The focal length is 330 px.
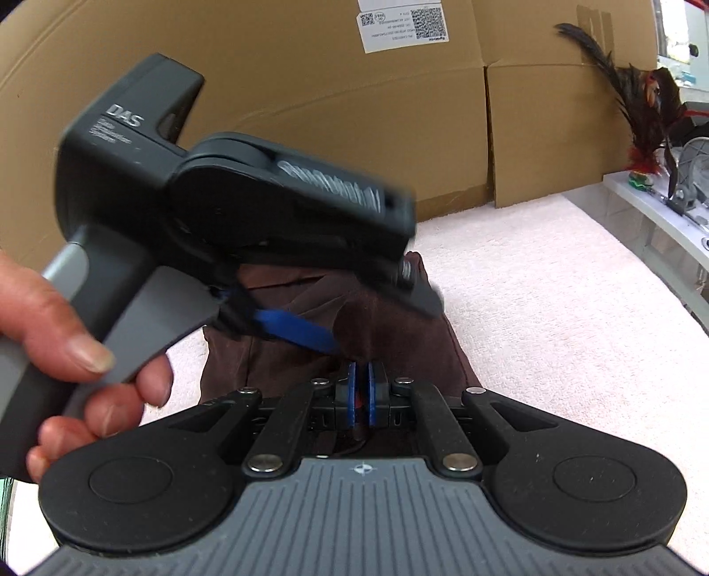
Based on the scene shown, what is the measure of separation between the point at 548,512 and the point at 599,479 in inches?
0.59

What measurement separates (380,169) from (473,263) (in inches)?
5.08

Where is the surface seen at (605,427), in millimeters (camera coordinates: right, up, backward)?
(146, -77, -148)

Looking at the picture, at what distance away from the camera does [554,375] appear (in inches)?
7.29

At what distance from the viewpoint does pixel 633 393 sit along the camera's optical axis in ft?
0.504

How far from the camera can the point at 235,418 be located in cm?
7.4

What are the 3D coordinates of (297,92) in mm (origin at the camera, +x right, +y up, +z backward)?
(-58, 184, -249)

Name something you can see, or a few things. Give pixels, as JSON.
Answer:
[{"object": "dark feather duster", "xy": [642, 102]}]

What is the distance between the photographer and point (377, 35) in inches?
8.76

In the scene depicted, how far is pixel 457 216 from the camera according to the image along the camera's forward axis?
0.349 meters

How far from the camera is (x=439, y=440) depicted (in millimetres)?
66

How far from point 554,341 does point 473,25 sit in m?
0.287

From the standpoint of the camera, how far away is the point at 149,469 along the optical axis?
0.050m

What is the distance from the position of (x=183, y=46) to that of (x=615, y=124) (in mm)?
479

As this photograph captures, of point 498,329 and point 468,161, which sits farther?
point 468,161

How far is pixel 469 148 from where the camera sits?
302mm
